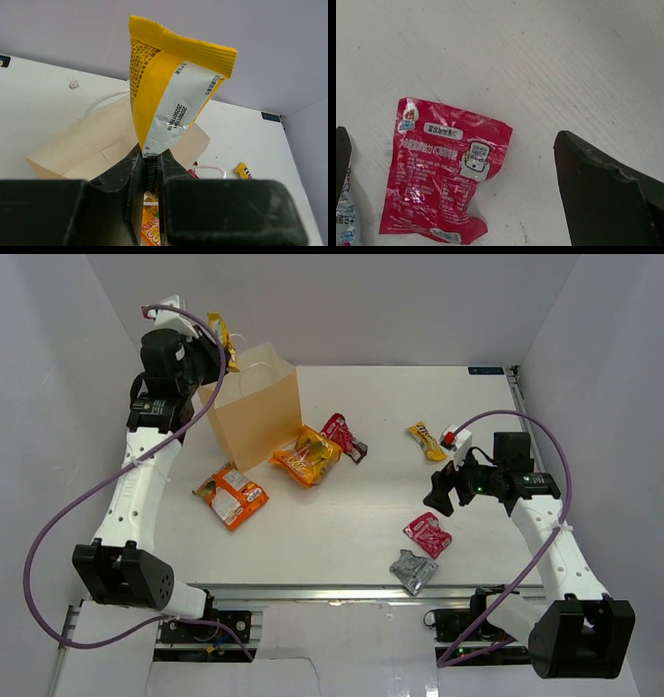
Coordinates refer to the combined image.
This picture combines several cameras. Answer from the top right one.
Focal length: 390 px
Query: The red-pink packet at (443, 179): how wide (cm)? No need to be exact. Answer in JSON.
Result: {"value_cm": 8}
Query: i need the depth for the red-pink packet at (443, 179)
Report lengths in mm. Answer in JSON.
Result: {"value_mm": 274}
